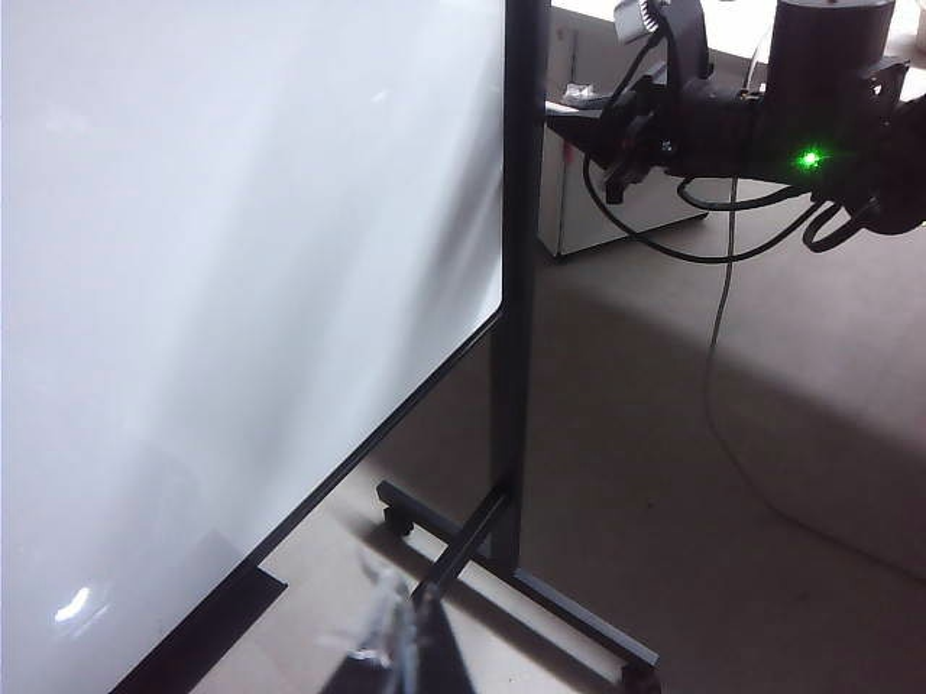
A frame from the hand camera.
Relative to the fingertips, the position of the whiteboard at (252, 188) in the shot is higher.
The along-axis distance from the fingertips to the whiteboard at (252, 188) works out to 262 millimetres.
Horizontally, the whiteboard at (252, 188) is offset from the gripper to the left.
